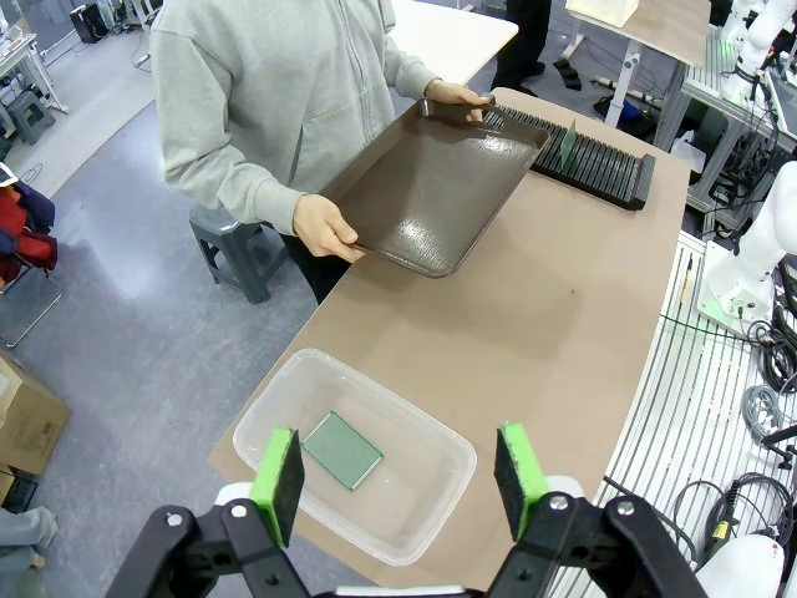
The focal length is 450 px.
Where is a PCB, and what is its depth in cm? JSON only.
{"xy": [343, 450], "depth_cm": 70.4}
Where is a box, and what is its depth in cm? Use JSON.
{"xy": [430, 492], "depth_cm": 66.6}
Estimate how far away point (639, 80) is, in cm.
267.0
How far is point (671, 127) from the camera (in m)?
1.717
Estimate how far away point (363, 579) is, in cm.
129.2
